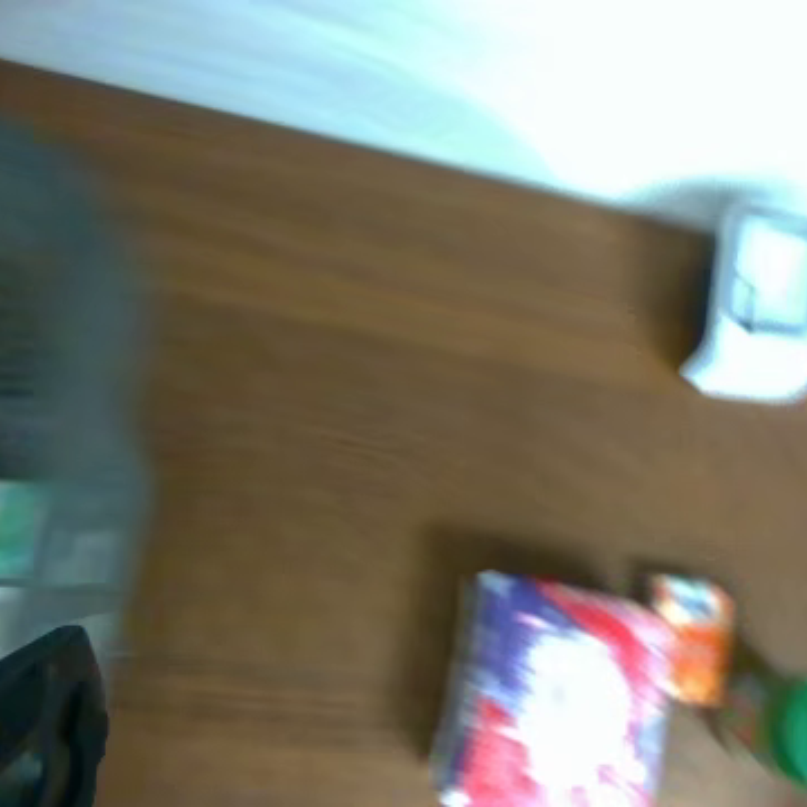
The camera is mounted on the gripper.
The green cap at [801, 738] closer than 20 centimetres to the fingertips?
No

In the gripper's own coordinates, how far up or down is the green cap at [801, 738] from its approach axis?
Down 29.3 centimetres

